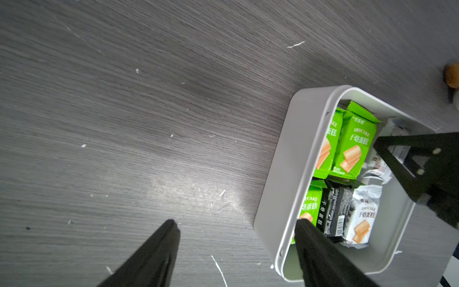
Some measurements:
Sweeping sideways from the photo's centre, which direction gets you to the white packet at [361, 216] before you hit the edge, left or right?
(A) left
(B) right
Answer: (B) right
Which way does the green cookie packet at [311, 205] travel if it's shoved outward, away from the photo's middle, right or left?
(A) right
(B) left
Answer: (A) right
Which border of the frame, left or right, lies nearest the white packet at [361, 216]?
(A) left
(B) right
Answer: (B) right
